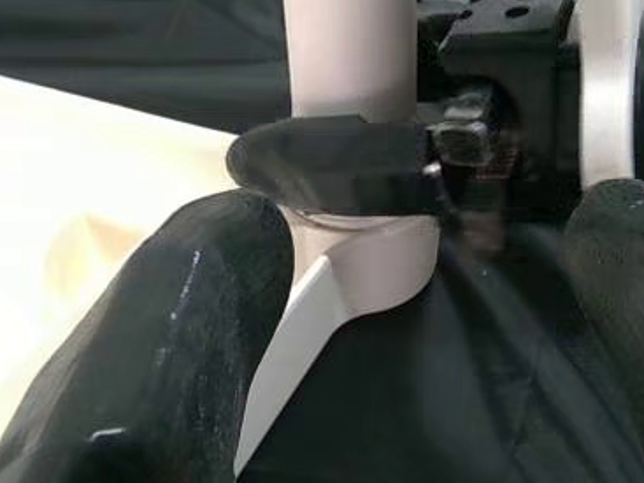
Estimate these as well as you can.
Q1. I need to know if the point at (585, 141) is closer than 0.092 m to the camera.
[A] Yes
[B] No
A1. [B]

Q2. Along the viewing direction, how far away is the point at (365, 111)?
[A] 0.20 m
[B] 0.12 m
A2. [A]

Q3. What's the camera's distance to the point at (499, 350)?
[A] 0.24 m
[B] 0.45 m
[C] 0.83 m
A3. [A]

